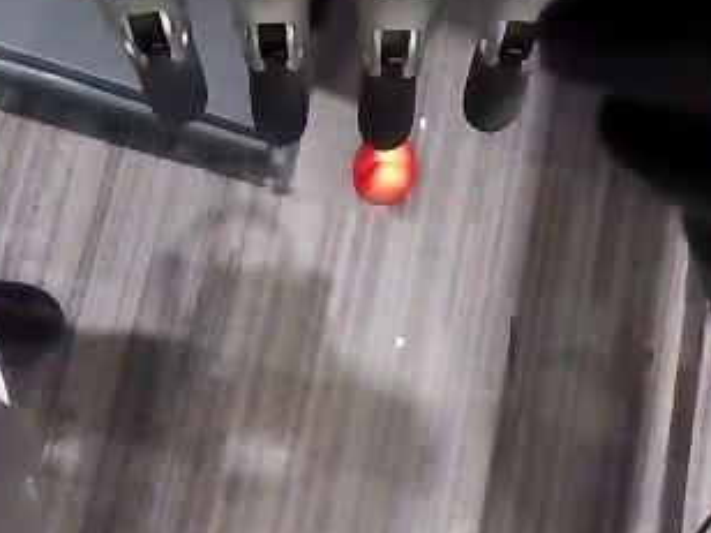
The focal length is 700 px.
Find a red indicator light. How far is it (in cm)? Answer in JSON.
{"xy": [384, 171], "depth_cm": 59.0}
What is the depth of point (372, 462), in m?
0.616
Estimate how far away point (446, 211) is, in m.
0.655
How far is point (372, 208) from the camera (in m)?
0.634
